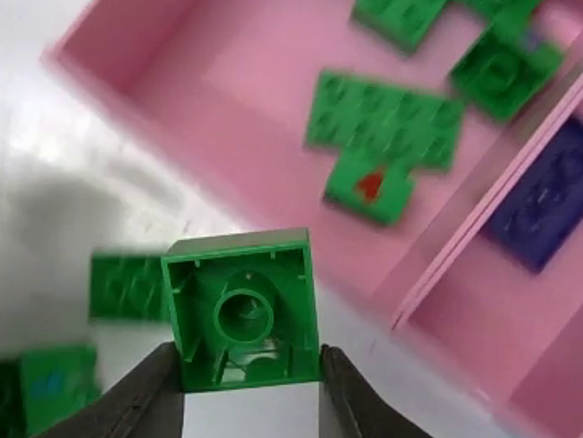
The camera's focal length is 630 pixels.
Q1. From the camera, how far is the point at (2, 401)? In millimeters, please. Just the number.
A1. 253

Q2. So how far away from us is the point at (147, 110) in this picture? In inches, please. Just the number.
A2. 11.1

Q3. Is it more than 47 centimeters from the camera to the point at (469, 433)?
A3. No

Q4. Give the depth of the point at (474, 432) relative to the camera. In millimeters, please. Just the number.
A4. 272

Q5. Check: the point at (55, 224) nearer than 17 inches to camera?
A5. Yes

